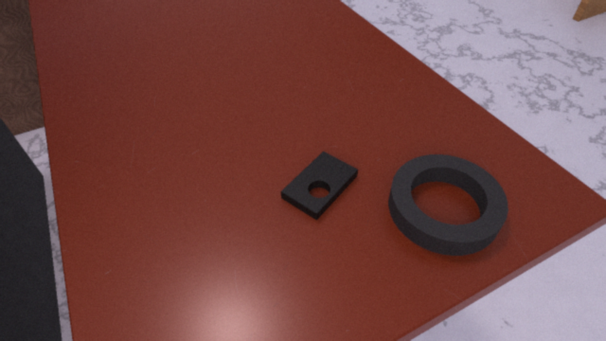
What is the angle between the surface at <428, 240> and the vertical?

1 deg.

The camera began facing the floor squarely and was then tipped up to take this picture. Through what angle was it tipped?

43 deg.

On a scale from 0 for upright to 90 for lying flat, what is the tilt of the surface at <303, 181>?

89 deg.

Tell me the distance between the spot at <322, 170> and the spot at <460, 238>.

16.0 centimetres.

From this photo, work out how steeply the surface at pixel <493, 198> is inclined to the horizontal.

0 deg.

